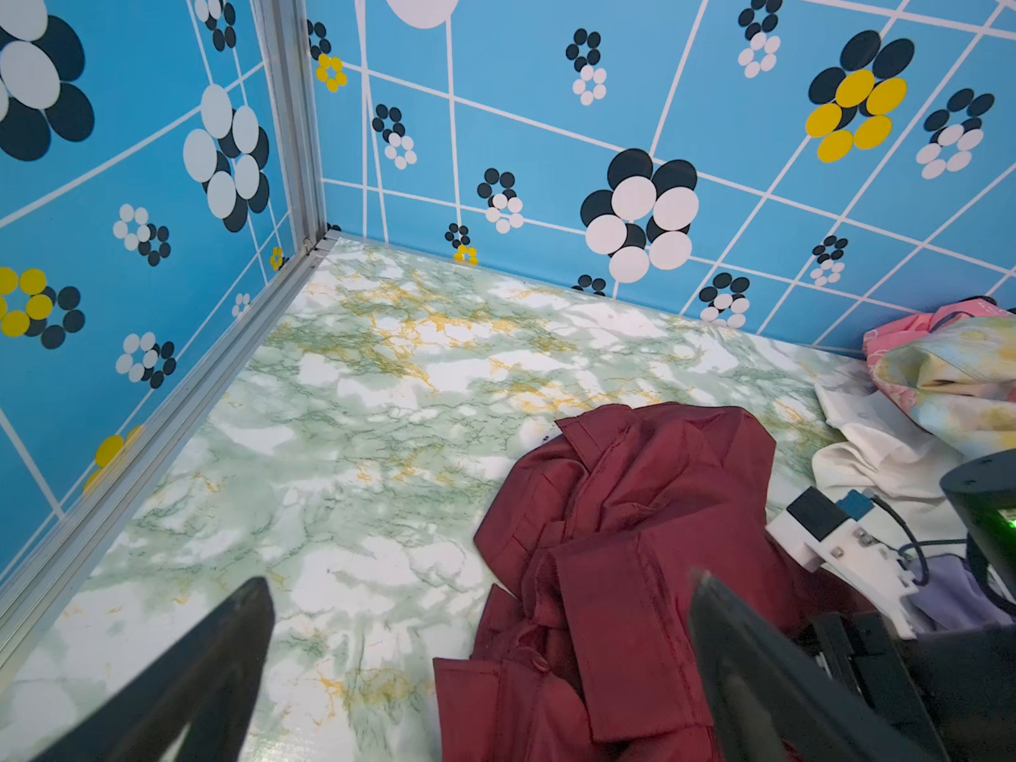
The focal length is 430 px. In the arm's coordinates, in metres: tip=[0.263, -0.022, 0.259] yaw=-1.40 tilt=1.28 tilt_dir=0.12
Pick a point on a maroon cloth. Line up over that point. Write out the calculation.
Maroon cloth: pixel (632, 503)
Spot straight below the gripper: (407, 754)
Gap right in the image ~ 0.172 m
Gap up in the image ~ 0.147 m
Image right, in the arm's axes = (cos(yaw), sin(yaw)) = (cos(-1.40), sin(-1.40)) = (0.170, -0.985)
Image up, in the arm's axes = (-sin(yaw), cos(yaw)) = (0.985, 0.170)
Move = gap right * image right + gap up * image up = 0.172 * (0.170, -0.985) + 0.147 * (0.985, 0.170) = (0.174, -0.144) m
Goal = tip + move = (0.263, -0.022) + (0.174, -0.144) = (0.437, -0.166) m
Distance to move = sqrt(0.174**2 + (-0.144)**2) = 0.226 m
Lined up before moving (within 0.02 m)? 0.226 >= 0.02, so no
